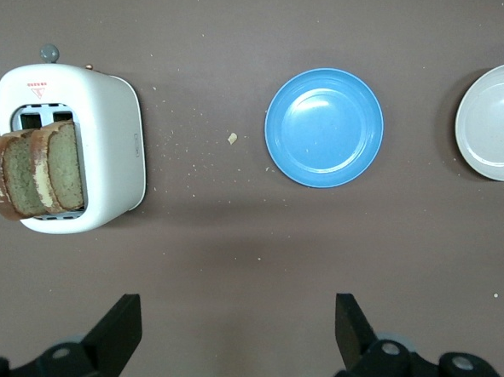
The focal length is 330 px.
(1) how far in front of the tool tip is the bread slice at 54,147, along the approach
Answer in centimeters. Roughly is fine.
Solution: 22
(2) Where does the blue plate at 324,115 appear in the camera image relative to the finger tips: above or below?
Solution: above
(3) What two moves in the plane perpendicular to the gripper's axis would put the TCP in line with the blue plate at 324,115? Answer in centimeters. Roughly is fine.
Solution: 12 right and 13 up
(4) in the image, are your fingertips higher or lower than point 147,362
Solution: higher
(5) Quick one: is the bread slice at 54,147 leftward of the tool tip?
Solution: yes
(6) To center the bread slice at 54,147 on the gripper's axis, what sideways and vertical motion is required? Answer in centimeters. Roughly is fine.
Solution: 22 left and 8 up
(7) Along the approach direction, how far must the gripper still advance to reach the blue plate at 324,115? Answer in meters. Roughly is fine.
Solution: 0.41
